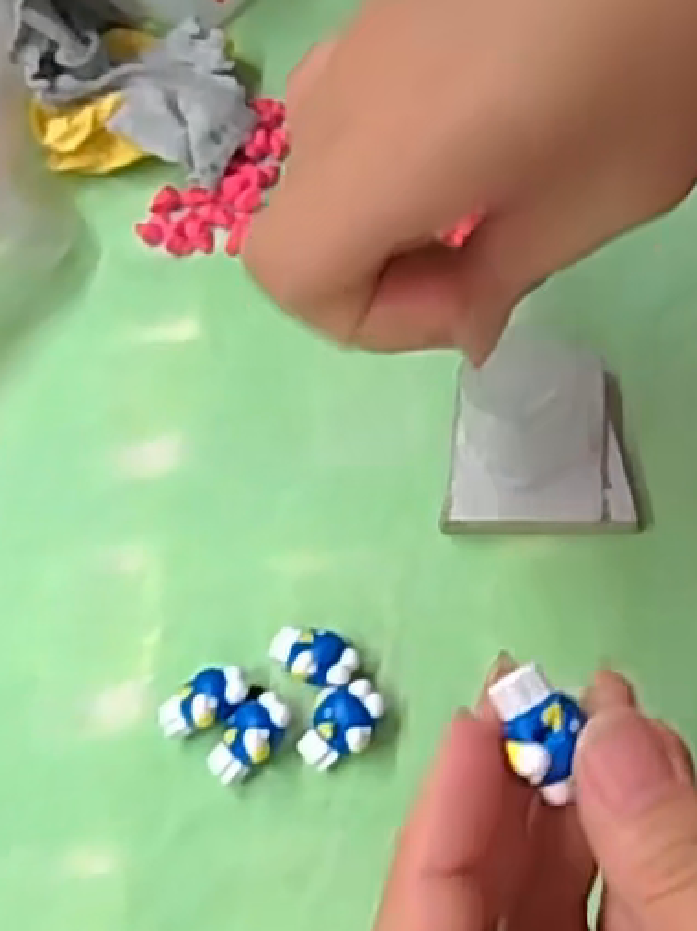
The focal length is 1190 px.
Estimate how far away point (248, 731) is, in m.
0.276
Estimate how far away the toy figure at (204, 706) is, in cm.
28.7
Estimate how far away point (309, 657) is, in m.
0.283
